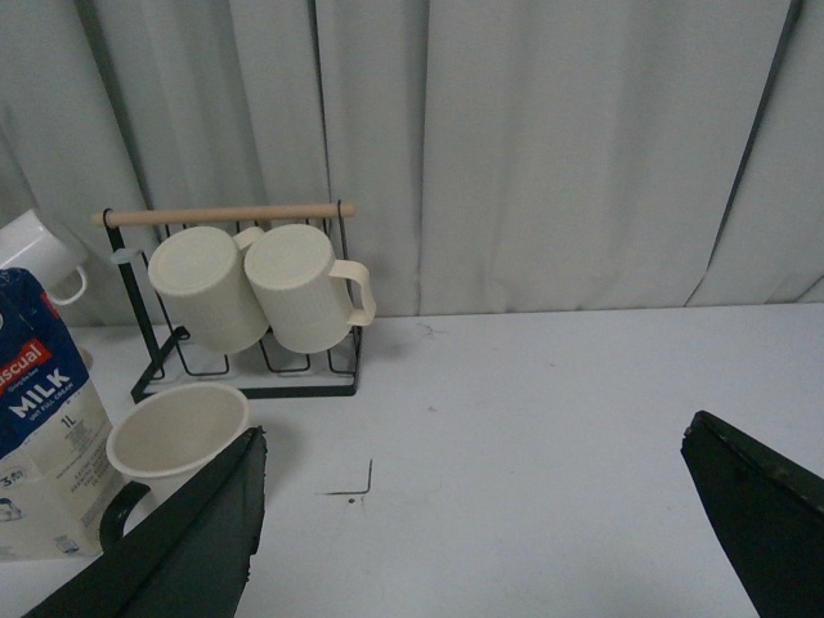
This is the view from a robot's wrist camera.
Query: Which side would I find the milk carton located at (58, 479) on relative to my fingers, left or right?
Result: Left.
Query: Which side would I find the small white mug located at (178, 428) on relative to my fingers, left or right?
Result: Left.
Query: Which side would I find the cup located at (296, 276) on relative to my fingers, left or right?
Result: Left.
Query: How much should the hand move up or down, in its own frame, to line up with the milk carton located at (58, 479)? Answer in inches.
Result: Down by 7.2 in.
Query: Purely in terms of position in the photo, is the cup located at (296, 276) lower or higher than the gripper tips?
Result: Higher.
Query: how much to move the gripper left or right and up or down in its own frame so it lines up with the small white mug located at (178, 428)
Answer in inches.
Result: Left by 7.5 in and down by 8.0 in.
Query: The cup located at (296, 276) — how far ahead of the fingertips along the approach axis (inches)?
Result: 11.7 in.
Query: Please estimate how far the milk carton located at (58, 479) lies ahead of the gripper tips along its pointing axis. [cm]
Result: 15.1 cm.
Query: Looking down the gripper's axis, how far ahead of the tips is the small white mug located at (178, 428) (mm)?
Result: 221 mm.
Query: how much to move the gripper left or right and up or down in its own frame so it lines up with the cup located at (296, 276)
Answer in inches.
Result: Left by 4.0 in and down by 4.3 in.
